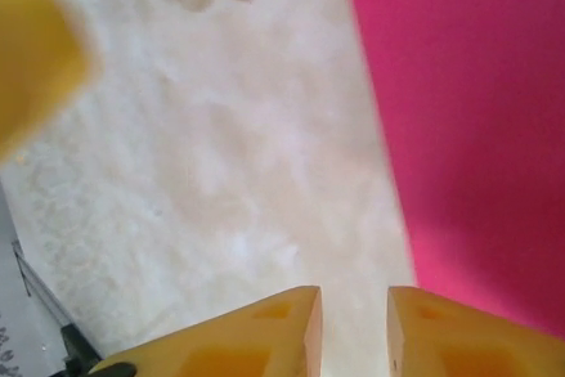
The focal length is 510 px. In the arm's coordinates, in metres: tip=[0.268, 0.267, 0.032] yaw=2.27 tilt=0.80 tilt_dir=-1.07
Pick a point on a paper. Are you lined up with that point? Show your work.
Paper: pixel (559, 36)
Where the gripper would land if it went straight down: (436, 256)
Gap right in the image ≈ 0.022 m
Gap up in the image ≈ 0.051 m
Image right, in the arm's axes = (cos(yaw), sin(yaw)) = (cos(2.27), sin(2.27)) = (-0.644, 0.765)
Image up, in the arm's axes = (-sin(yaw), cos(yaw)) = (-0.765, -0.644)
Move = gap right × image right + gap up × image up = 0.022 × (-0.644, 0.765) + 0.051 × (-0.765, -0.644) = (-0.053, -0.016) m
New position = tip + move = (0.268, 0.267) + (-0.053, -0.016) = (0.215, 0.251) m
Length of the move = √((-0.053)² + (-0.016)²) = 0.055 m
Lined up (within 0.02 m)? 0.055 ≥ 0.02, so no
